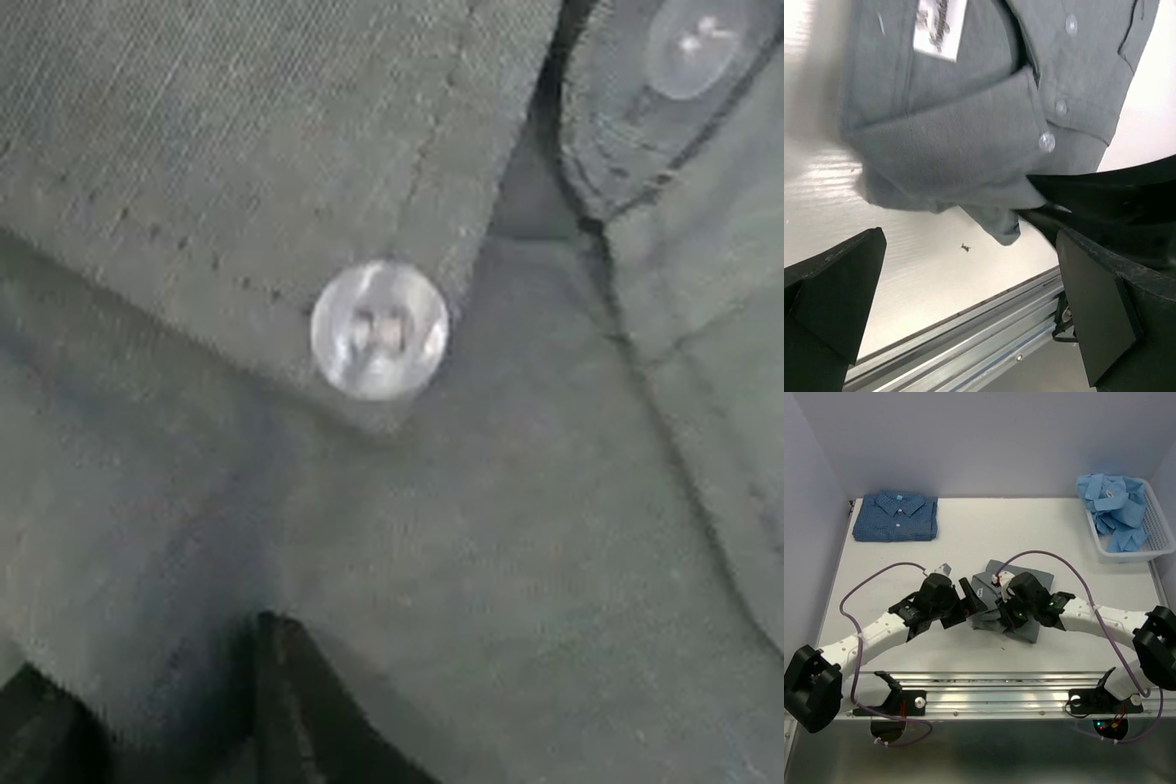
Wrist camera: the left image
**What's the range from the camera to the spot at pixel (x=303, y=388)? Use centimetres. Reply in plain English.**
Seen from the camera, the spot at pixel (x=303, y=388) lies at a depth of 13.5 cm.

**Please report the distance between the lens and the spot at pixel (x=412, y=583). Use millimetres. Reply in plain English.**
The spot at pixel (x=412, y=583) sits 149 mm from the camera.

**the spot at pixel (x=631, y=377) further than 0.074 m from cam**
yes

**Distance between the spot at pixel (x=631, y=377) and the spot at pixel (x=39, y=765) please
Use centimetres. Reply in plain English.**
As the crow flies, the spot at pixel (x=631, y=377) to the spot at pixel (x=39, y=765) is 8.1 cm.

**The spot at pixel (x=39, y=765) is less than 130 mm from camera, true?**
yes

